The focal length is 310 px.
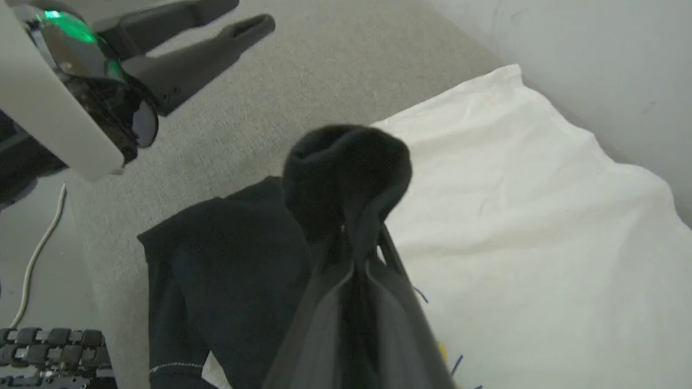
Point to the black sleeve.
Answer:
[343,168]

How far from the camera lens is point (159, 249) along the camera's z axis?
0.754 ft

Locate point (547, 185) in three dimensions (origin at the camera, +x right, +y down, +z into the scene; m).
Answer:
(0.157, -0.007, 0.235)

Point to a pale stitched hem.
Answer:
(177,367)

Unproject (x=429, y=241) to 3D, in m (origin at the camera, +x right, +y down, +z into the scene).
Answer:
(0.060, 0.034, 0.223)

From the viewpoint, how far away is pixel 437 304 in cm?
19.5

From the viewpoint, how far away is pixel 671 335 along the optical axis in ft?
0.60

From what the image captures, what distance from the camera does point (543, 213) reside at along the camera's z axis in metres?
0.22

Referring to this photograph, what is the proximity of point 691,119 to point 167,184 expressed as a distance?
56.2cm

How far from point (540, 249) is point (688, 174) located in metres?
0.34

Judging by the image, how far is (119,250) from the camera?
0.24 metres

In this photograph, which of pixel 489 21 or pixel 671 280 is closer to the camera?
pixel 671 280

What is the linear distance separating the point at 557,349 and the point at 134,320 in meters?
0.28

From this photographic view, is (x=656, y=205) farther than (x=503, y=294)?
Yes

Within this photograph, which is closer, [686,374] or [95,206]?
[686,374]

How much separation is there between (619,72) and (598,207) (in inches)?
10.95

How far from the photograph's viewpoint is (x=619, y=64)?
37.2cm

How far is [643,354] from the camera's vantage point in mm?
178

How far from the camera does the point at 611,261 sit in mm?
206
